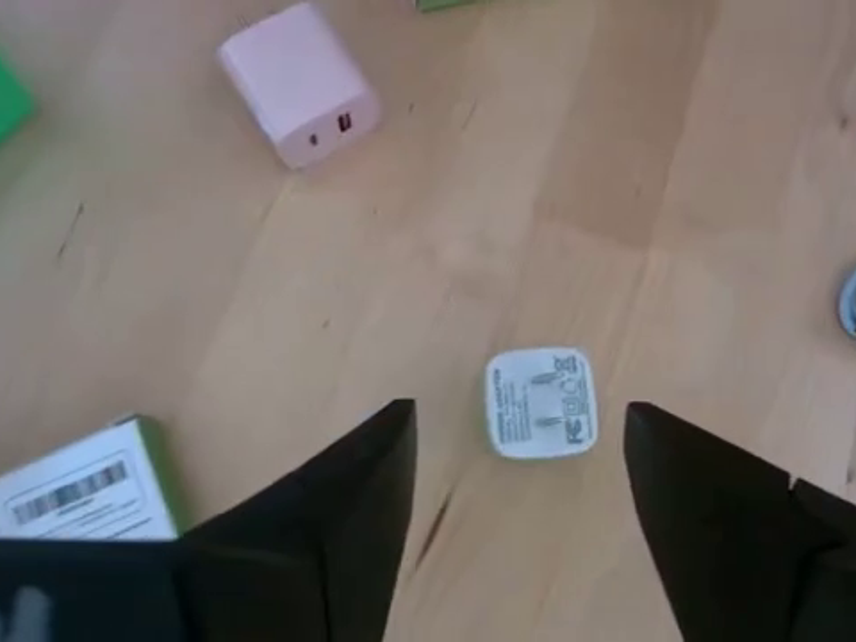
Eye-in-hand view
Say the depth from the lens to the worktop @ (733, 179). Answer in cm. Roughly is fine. approximately 23 cm
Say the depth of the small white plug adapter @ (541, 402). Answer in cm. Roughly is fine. approximately 17 cm
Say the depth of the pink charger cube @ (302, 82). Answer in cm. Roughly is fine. approximately 20 cm
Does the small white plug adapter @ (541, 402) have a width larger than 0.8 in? yes
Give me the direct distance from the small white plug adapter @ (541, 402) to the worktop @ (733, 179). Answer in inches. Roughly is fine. approximately 5 in
